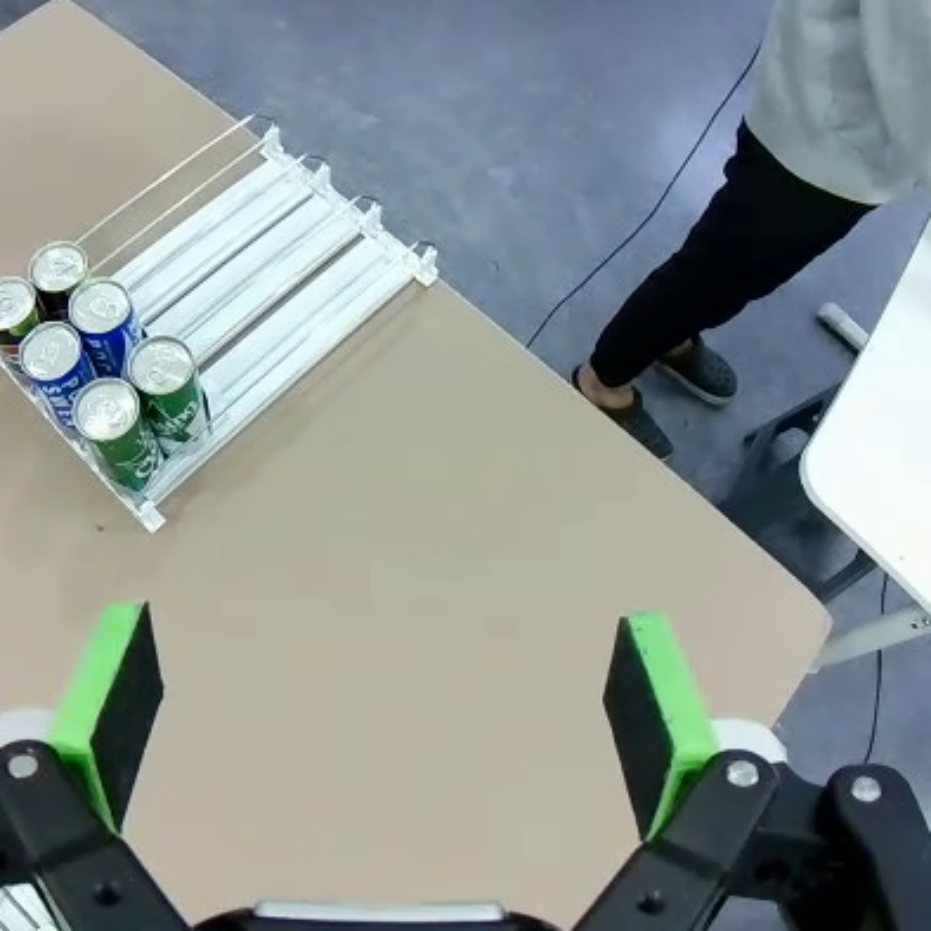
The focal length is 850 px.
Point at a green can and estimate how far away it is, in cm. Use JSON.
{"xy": [105, 412], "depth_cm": 61.7}
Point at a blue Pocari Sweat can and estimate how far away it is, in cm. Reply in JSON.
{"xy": [100, 310], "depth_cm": 65.3}
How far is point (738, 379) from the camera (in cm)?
185.2
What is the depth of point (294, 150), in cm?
202.5
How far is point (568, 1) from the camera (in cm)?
234.8
